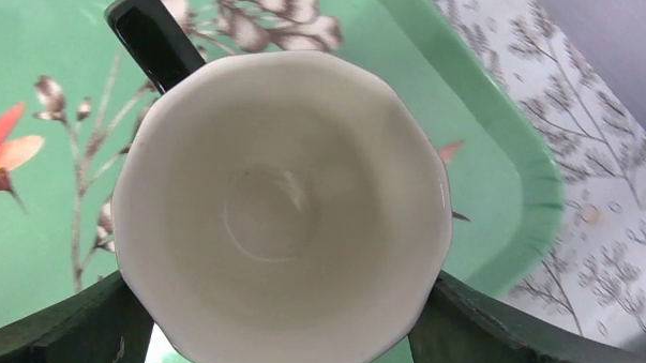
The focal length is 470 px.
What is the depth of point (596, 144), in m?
0.233
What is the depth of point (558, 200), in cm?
21.4
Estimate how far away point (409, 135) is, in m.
0.109
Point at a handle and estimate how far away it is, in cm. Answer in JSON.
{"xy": [146, 28], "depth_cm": 13.1}
